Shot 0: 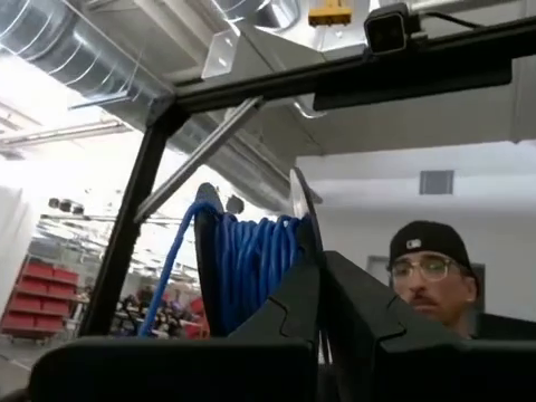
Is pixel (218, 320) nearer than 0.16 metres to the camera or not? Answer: yep
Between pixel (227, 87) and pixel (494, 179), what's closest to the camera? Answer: pixel (227, 87)
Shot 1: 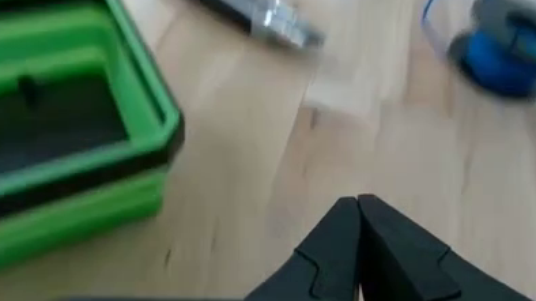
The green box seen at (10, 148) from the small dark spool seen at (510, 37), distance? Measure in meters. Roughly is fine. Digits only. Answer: 0.3
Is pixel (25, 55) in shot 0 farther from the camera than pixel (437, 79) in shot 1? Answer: yep
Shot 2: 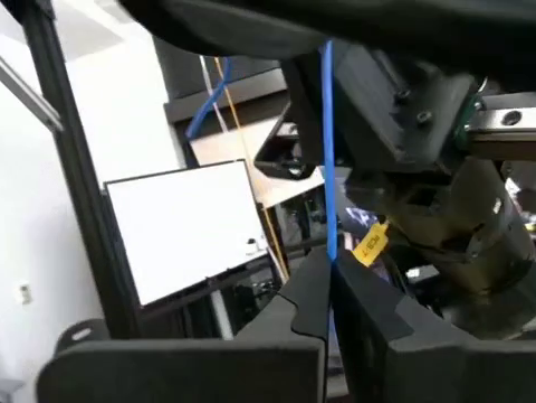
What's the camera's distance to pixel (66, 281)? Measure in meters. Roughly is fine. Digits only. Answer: 2.7
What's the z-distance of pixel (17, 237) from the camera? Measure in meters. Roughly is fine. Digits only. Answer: 2.5
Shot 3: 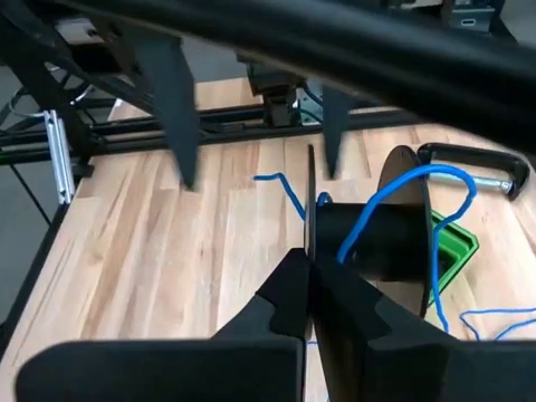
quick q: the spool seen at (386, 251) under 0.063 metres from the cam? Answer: nope
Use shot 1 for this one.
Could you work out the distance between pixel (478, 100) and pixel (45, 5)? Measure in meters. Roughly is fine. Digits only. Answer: 0.2
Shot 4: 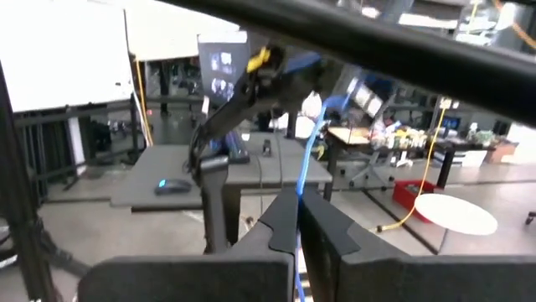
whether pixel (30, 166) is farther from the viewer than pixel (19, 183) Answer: yep
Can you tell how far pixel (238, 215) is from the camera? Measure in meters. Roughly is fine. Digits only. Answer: 1.0
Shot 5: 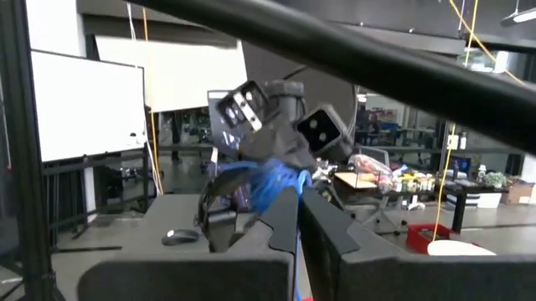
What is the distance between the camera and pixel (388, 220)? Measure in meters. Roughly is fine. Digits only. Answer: 3.4
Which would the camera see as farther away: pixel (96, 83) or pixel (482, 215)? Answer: pixel (482, 215)
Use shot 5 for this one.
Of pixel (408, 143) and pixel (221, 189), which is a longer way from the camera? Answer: pixel (408, 143)
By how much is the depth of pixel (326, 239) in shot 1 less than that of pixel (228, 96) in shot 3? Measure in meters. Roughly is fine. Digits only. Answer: 0.6
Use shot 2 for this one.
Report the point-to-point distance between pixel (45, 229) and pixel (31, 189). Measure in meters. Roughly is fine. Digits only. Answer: 0.3
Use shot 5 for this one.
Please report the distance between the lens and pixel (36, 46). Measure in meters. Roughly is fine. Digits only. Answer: 2.4
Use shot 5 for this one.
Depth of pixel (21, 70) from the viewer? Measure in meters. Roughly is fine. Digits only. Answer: 0.5
